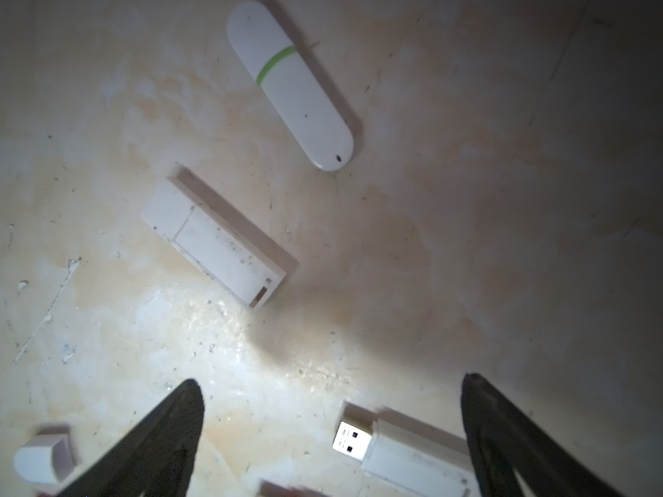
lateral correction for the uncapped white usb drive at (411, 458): right by 0.03 m
